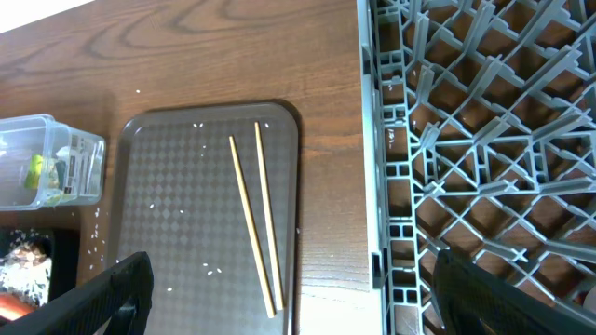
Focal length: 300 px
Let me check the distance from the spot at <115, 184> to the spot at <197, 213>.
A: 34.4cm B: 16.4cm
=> B: 16.4cm
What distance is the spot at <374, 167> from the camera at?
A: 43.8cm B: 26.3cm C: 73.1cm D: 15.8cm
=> B: 26.3cm
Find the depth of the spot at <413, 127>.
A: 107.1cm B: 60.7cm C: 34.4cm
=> C: 34.4cm
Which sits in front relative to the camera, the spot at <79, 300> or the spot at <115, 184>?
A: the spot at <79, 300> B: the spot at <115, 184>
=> A: the spot at <79, 300>
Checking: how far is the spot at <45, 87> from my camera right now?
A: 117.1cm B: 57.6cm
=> B: 57.6cm
